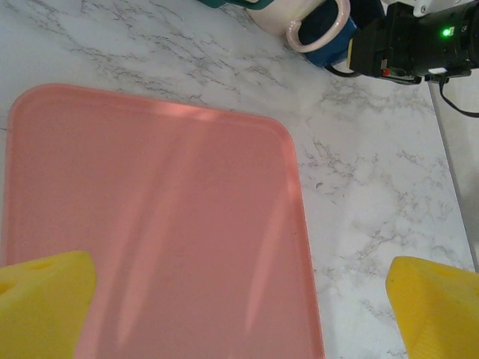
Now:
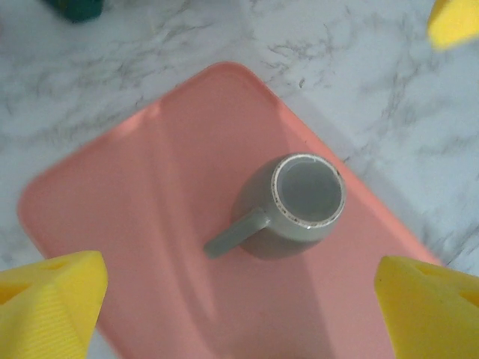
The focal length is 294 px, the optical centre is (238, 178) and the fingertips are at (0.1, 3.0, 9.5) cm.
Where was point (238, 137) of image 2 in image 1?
[250, 190]
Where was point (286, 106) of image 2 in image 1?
[301, 194]
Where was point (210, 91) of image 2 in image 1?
[254, 136]
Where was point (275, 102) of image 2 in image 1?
[294, 184]
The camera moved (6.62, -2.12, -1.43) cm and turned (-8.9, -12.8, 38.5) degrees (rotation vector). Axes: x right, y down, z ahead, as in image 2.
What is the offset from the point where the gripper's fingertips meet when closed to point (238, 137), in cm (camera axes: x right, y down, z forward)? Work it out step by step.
Match in image 1: (250, 190)
Lens distortion: small
Corrected for the turn = (250, 190) rotated by (8.9, 12.8, -38.5) degrees = (303, 114)
Disparity in x = 303 - 238 = 65 px
Pixels from centre = 303 - 238 = 65 px
Depth = (focal length * move right - pixels from centre * move ahead) / disparity = (294 * 6.62 - 65 * (-1.43)) / 65 = (1946.28 - (-92.95)) / 65 = 2039.23 / 65 = 31.4 cm
Right of the camera = (x - centre x) * depth / focal length = (238 - 238) * 31.4 / 294 = 0.0 cm
Down from the camera = (y - centre y) * depth / focal length = (137 - 178) * 31.4 / 294 = -4.4 cm
Offset = (right, down, depth) - fingertips = (0.0, -4.4, 31.4) - (0.1, 3.0, 9.5) = (-0.1, -7.4, 21.9) cm
Would the fingertips close on that exact spot? no
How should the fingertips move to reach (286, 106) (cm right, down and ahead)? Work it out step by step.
Match in image 1: (301, 194)
Lens distortion: small
Corrected for the turn = (301, 194) rotated by (8.9, 12.8, -38.5) degrees = (351, 81)
Disparity in x = 351 - 286 = 65 px
Pixels from centre = 351 - 238 = 113 px
Depth = (focal length * move right - pixels from centre * move ahead) / disparity = (294 * 6.62 - 113 * (-1.43)) / 65 = (1946.28 - (-161.59)) / 65 = 2107.87 / 65 = 32.4 cm
Right of the camera = (x - centre x) * depth / focal length = (286 - 238) * 32.4 / 294 = 5.3 cm
Down from the camera = (y - centre y) * depth / focal length = (106 - 178) * 32.4 / 294 = -7.9 cm
Offset = (right, down, depth) - fingertips = (5.3, -7.9, 32.4) - (0.1, 3.0, 9.5) = (5.2, -10.9, 22.9) cm
Would the fingertips close on that exact spot? no
